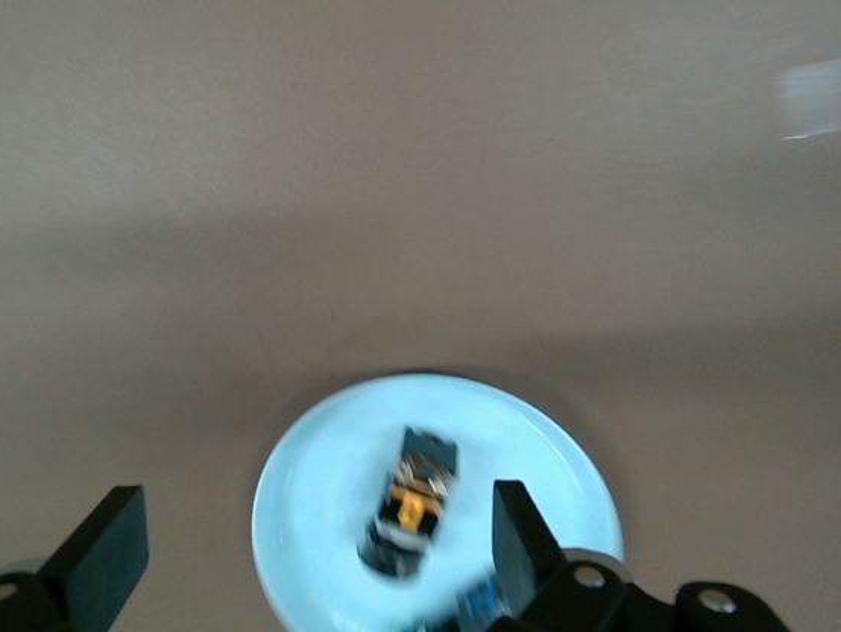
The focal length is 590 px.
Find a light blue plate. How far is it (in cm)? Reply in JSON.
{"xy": [322, 479], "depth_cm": 31.9}
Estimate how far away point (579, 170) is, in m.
0.27
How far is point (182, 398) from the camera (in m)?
0.32
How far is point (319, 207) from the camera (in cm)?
29.1
